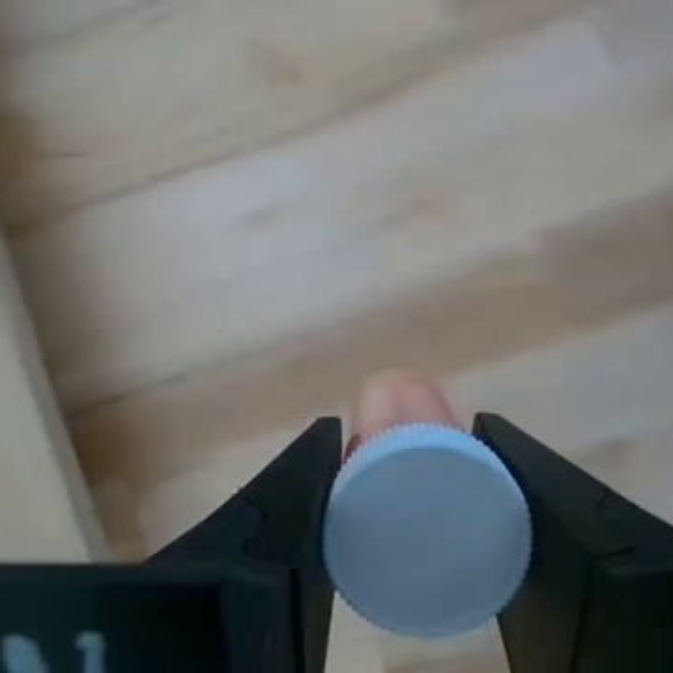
[request] please estimate depth for the pink bottle
[reply] 7.4 cm
[request] Hey, how wide's the pink bottle?
[reply] 2.6 cm
